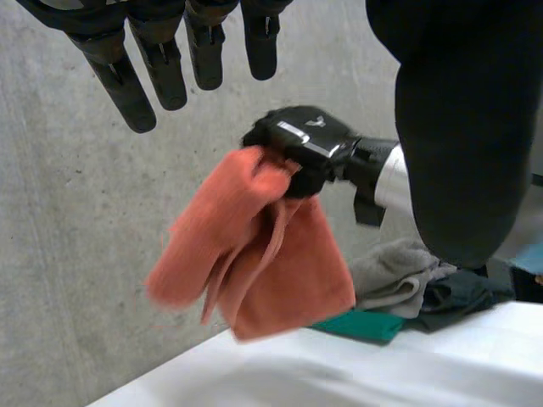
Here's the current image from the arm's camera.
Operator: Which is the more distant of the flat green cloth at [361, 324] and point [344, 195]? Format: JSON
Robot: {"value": "point [344, 195]"}
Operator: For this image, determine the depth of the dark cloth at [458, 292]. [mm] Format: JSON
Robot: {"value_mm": 597}
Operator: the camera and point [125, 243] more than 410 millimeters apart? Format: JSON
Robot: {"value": true}
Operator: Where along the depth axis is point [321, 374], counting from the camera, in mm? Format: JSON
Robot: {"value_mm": 545}
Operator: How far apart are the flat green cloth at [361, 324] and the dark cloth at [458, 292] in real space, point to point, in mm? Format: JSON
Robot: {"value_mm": 185}
